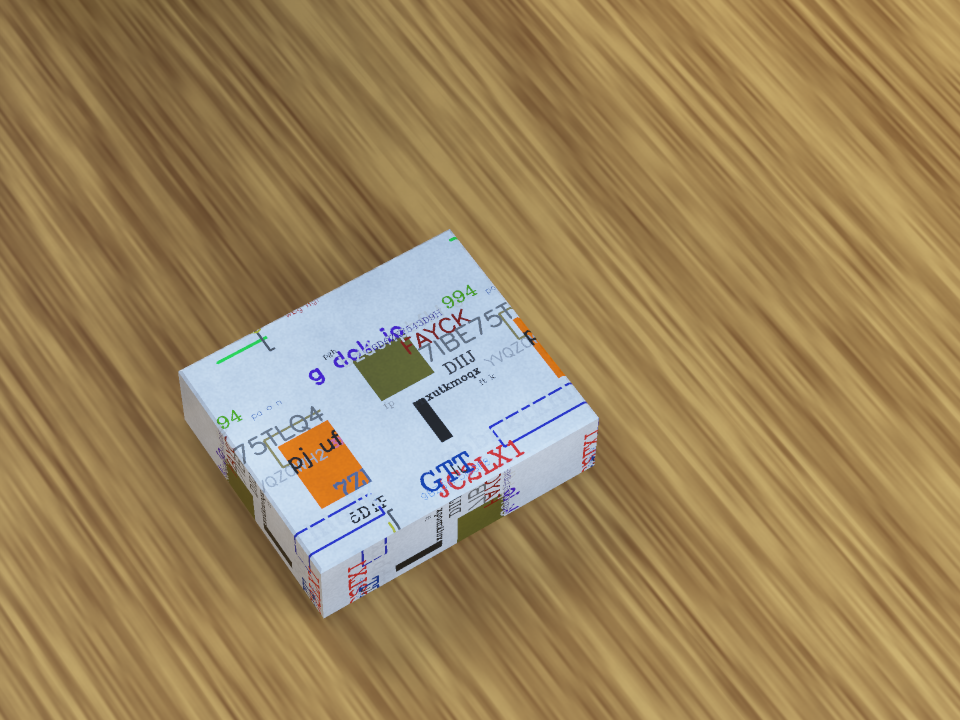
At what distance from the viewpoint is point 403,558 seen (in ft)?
2.426

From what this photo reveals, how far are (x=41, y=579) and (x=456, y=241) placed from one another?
0.144 meters

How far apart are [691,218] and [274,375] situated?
0.138 metres

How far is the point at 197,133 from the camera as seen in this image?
824mm

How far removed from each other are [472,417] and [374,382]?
0.092 ft

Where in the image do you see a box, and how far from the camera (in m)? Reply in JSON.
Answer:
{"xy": [388, 420], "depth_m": 0.742}

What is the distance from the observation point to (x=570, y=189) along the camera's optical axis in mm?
816

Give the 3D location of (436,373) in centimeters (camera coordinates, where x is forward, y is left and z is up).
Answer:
(75.0, 1.2, -0.4)

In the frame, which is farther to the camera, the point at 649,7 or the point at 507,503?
the point at 649,7

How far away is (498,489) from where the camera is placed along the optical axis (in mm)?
742

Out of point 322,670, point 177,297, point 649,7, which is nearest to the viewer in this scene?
point 322,670

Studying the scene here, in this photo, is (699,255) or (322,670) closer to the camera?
(322,670)

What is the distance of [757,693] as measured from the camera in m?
0.730

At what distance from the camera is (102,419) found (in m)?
0.771

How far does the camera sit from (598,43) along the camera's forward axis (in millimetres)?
845

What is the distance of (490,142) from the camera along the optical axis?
2.704ft

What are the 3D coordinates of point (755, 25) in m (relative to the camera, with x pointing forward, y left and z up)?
(0.849, -0.083, 0.100)

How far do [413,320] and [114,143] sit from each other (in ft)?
0.395
